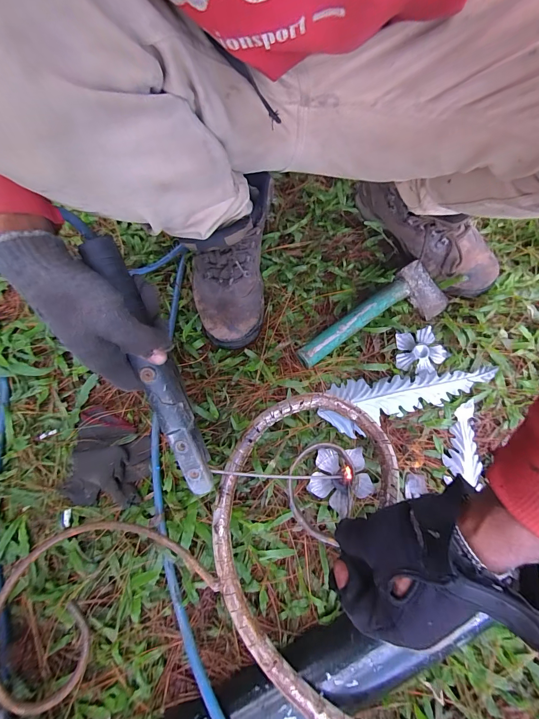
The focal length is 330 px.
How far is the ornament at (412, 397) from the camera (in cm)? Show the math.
Edge pixels: (321, 418), (496, 368)
Physical size ≈ 26.5 cm
Size in pixels = √((496 − 321)² + (418 − 368)²) = 182 px
Distance from the camera = focal length × physical size / size in pixels = 330 × 26.5 / 182 = 48.0 cm
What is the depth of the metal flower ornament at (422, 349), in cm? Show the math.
Edge pixels: (395, 355), (449, 355)
Physical size ≈ 8.3 cm
Size in pixels = 449 − 395 = 54 px
Distance from the camera = focal length × physical size / size in pixels = 330 × 8.3 / 54 = 50.7 cm
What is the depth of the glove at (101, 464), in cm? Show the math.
Edge pixels: (92, 407), (92, 505)
Physical size ≈ 13.6 cm
Size in pixels = 505 − 407 = 98 px
Distance from the camera = focal length × physical size / size in pixels = 330 × 13.6 / 98 = 45.8 cm
